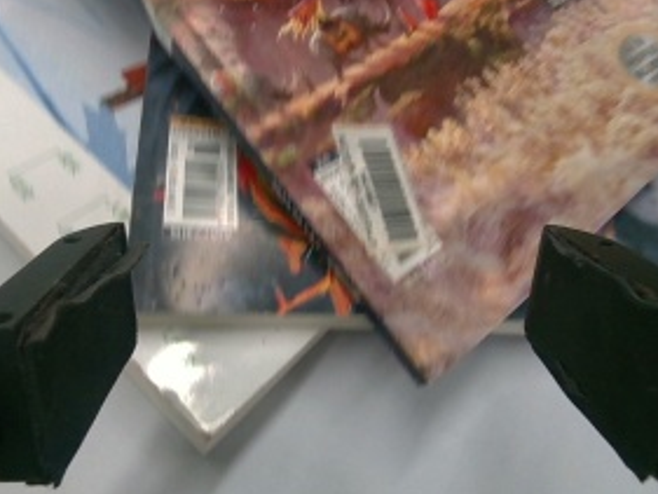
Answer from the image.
(1) Now find how far the red magazine located at [457, 120] is from the dark blue magazine located at [214, 249].
Solution: ~0.088 m
(2) At what distance from the camera does the red magazine located at [457, 120] appear?
Solution: ~0.164 m
(3) Could you check which is nearer to the camera, the dark blue magazine located at [214, 249] or point [354, 90]?
Solution: The dark blue magazine located at [214, 249]
(4) please estimate depth for point [649, 392]
Solution: ~0.074 m
(5) i need the depth for point [99, 403]
Solution: ~0.080 m
